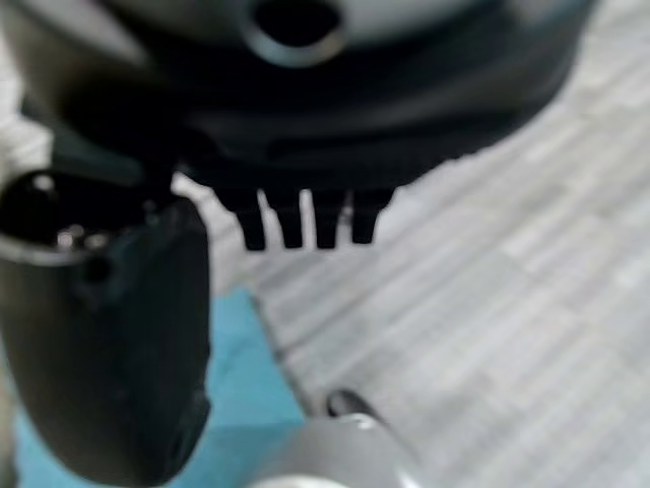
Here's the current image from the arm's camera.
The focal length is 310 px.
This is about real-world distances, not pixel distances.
Prompt: The point at 256,221 and the point at 624,170: distance? No need to be exact. Spell it out.
Response: Thirty-nine inches.

Prompt: Between the point at 50,187 and the point at 539,327, which is further from where the shot was taken?
Response: The point at 539,327.

Prompt: The point at 50,187 is how far from the point at 391,16? No need to be exact. Spell it out.
Response: Three inches.

Prompt: Which is at less depth: the point at 336,351 or the point at 398,174?
Response: The point at 398,174.

Prompt: I want to know how far the point at 256,221 is from the camera. No need to be exact. Spell it out.
Response: Five inches.

Prompt: What's the distance to the point at 624,170 from the camera position? No need to be exact. Spell it out.
Response: Twenty-nine inches.

